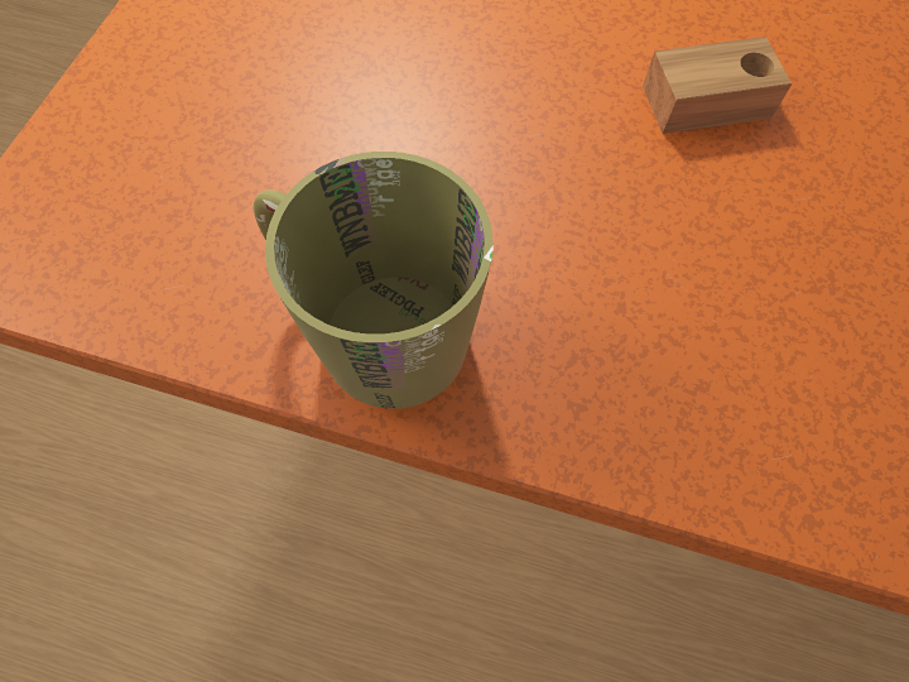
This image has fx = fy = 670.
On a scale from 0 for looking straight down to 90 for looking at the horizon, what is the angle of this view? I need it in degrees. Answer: 25
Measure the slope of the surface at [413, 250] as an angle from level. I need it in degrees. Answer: 85
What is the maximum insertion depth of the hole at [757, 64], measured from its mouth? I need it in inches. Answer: 0.5
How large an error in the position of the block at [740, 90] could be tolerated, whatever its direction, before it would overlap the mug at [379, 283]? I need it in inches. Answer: 7.2
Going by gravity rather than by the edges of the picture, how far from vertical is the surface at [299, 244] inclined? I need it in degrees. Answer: 4
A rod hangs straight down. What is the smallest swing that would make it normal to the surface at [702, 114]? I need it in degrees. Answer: 90
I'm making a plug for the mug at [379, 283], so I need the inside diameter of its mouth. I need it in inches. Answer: 3.4
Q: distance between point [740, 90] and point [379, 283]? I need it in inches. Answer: 10.0
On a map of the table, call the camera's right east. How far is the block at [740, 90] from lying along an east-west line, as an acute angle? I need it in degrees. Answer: 11
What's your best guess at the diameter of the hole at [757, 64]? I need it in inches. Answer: 0.8
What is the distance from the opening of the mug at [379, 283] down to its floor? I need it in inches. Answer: 3.6
